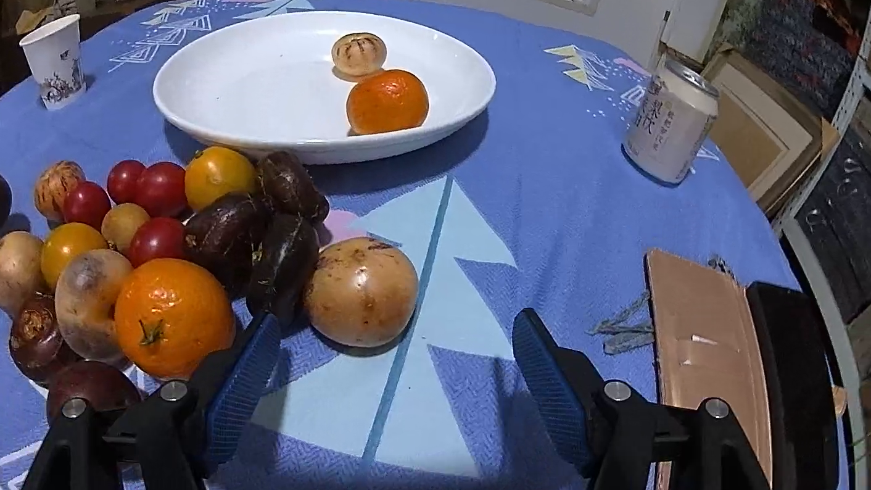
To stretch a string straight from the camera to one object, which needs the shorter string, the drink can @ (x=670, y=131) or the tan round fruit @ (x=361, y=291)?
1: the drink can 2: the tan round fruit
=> 2
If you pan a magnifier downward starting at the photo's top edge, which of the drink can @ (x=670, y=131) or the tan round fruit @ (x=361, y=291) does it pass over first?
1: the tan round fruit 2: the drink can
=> 2
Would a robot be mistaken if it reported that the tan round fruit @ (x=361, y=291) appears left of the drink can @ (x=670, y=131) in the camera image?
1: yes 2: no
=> 2
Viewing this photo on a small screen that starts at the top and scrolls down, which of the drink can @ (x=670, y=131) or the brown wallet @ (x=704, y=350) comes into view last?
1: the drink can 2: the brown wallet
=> 2
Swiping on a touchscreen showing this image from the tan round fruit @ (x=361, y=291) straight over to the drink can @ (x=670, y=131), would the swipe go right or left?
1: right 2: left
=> 1
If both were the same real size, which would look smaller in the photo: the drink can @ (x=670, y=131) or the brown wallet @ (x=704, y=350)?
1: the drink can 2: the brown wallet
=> 1
